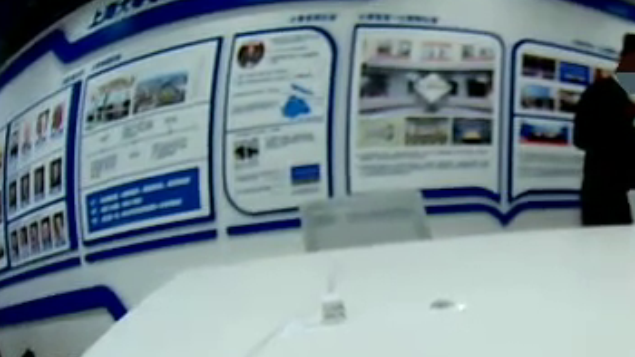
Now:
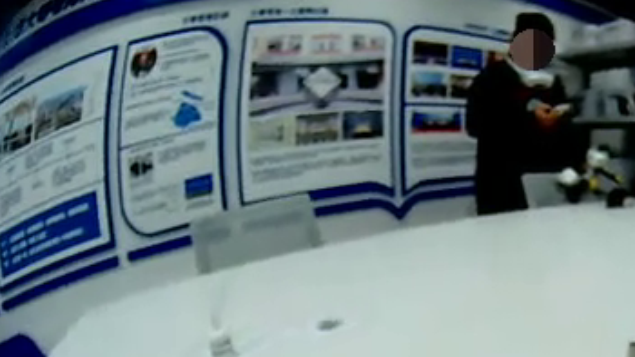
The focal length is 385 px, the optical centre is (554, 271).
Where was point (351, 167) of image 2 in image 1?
[458, 171]
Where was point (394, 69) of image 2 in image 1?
[503, 80]
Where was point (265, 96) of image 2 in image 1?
[375, 97]
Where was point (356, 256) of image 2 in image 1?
[465, 250]
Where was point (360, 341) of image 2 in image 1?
[470, 320]
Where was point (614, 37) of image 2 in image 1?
out of view
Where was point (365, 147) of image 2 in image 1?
[474, 153]
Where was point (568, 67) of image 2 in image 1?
out of view
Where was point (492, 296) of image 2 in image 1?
[598, 295]
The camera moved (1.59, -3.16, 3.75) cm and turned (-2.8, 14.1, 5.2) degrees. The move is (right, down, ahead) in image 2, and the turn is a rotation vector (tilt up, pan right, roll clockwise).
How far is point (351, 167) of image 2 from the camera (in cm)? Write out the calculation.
In image 1: (458, 171)
Lens distortion: too large to triangulate
Estimated depth ≈ 197.8 cm
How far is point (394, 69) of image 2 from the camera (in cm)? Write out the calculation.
In image 1: (503, 80)
Lens distortion: too large to triangulate
Estimated depth ≈ 198.7 cm
